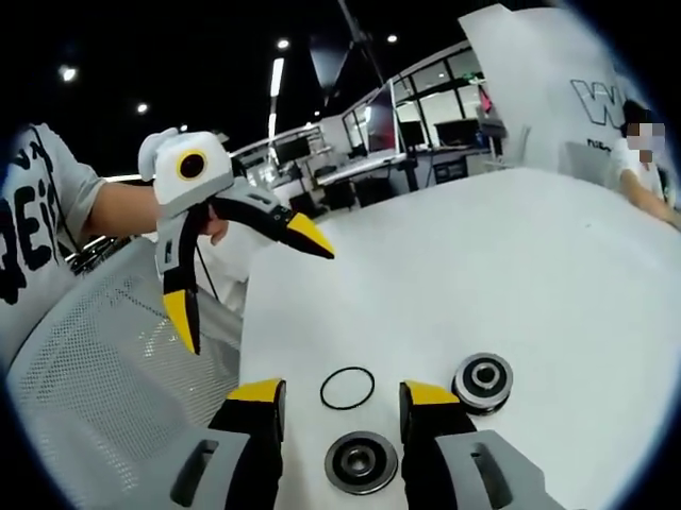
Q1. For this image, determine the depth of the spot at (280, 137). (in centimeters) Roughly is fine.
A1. 382 centimeters

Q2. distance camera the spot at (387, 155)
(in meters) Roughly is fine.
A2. 0.59 meters

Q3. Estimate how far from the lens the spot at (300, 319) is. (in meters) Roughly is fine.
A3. 0.25 meters

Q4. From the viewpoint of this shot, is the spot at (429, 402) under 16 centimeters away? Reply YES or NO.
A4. YES

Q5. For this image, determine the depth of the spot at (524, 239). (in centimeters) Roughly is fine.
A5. 25 centimeters

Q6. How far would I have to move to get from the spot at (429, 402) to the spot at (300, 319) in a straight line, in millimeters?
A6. 188 millimeters

